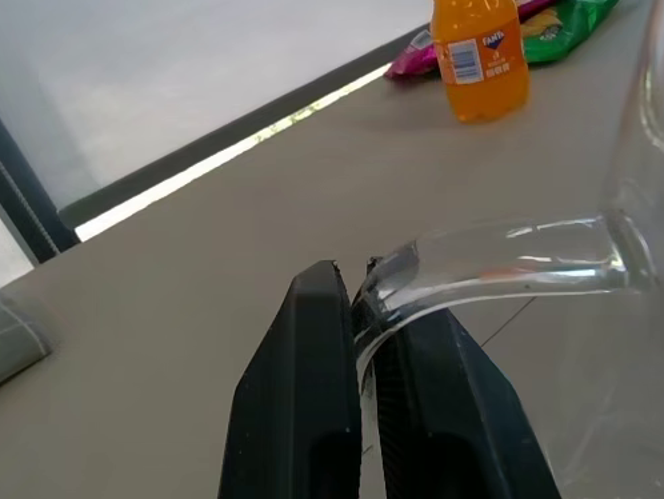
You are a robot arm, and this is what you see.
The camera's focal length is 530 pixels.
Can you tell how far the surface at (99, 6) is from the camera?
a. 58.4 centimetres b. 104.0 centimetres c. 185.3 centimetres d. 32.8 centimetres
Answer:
a
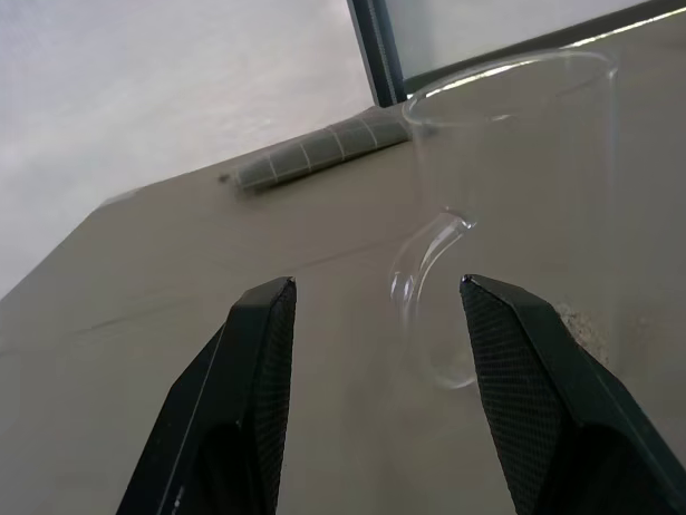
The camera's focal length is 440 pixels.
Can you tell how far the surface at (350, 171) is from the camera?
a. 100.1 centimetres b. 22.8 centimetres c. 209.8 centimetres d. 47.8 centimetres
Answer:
d
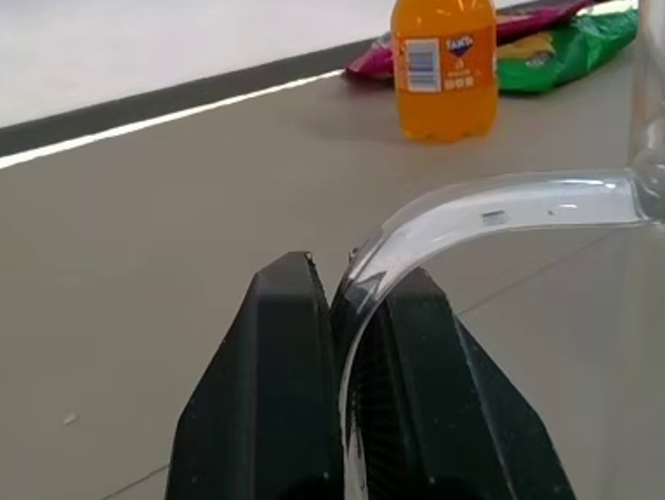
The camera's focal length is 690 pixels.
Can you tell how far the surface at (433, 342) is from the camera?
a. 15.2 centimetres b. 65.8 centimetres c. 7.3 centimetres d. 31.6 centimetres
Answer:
c
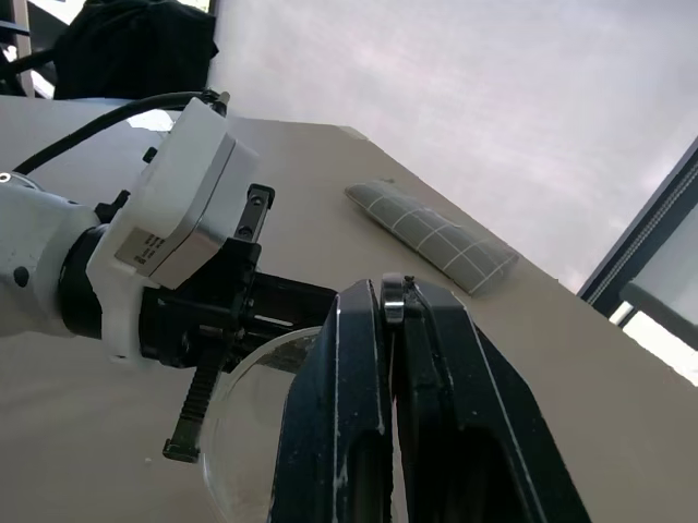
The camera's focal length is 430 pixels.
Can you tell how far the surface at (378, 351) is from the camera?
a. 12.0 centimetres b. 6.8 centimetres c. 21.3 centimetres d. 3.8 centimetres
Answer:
b
